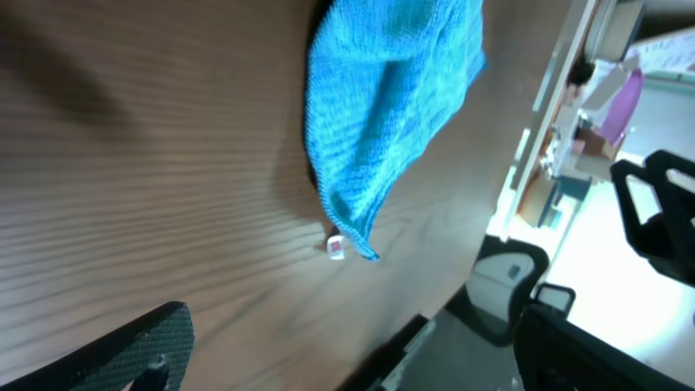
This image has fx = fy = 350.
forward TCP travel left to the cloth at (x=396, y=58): 0.162 meters.
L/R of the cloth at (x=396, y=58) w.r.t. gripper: Right.
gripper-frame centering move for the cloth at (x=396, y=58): Right 0.029 meters; up 0.053 meters.
